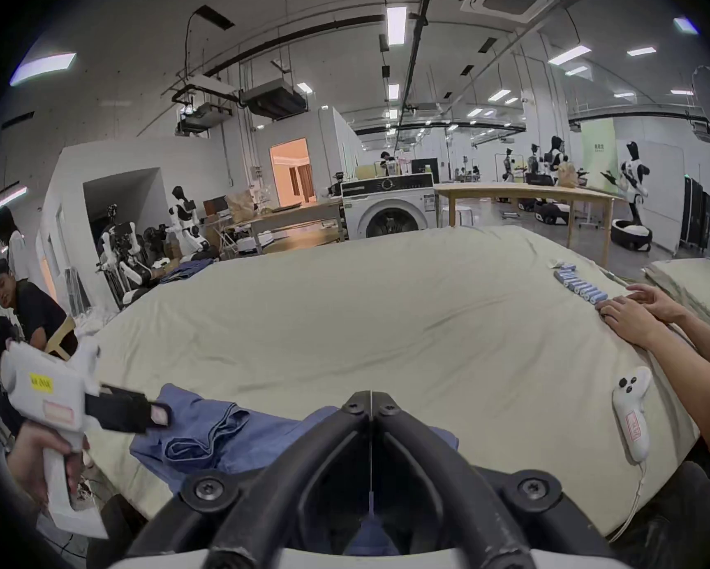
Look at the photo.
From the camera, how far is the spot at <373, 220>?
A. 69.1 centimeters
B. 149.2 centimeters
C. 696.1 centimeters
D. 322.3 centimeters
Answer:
B. 149.2 centimeters
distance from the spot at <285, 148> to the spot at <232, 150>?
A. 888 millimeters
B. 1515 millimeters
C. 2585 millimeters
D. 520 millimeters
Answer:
B. 1515 millimeters
